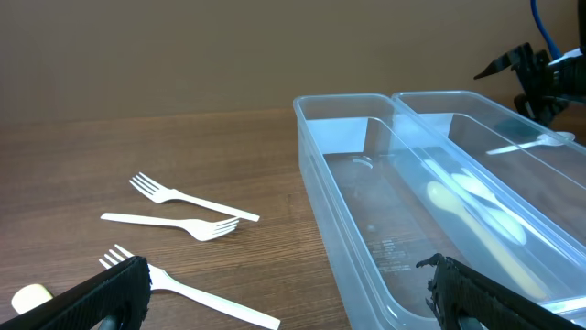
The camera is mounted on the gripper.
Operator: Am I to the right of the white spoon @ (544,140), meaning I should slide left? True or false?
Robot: False
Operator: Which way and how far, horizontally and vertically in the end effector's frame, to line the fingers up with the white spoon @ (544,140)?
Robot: Right by 27.6 cm and down by 4.6 cm
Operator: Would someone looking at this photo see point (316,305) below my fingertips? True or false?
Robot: True
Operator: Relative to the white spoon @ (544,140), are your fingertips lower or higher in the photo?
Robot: Lower
